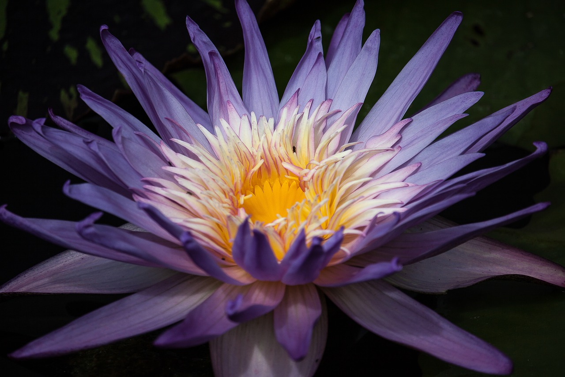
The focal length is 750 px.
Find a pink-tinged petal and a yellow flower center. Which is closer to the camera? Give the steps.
Pink-tinged petal: pixel (126, 316), depth ≈ 16.7 cm
Yellow flower center: pixel (272, 200), depth ≈ 20.7 cm
Depths: 16.7 < 20.7
Answer: pink-tinged petal
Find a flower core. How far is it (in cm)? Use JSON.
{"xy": [276, 181], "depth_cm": 20.8}
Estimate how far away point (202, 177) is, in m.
0.189
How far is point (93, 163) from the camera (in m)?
0.178
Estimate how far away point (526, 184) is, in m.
0.241
